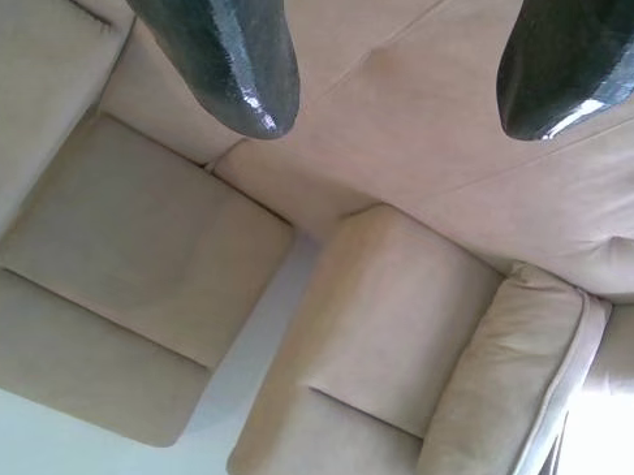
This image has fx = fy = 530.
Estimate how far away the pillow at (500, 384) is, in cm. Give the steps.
Actual span: about 21.2 cm
Edges: (458, 364), (564, 415)
Apparent span = sqrt((564 - 458)^2 + (415 - 364)^2) = 118 px
Depth = focal length * actual span / apparent span = 530 * 21.2 / 118 = 95.2 cm
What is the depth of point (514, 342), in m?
0.97
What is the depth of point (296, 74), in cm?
9.5
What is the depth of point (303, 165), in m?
0.99
